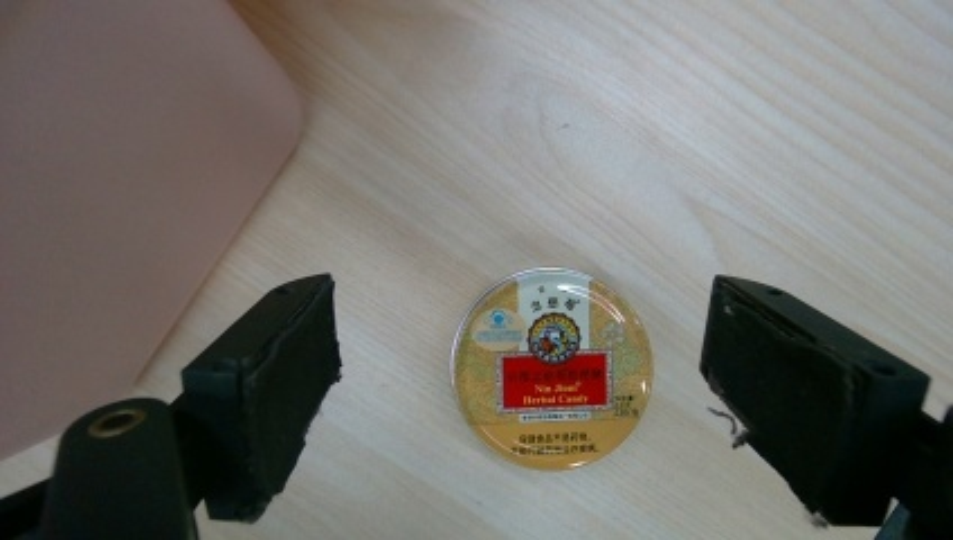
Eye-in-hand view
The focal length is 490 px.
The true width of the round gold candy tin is 0.070 meters.
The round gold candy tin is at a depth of 0.167 meters.
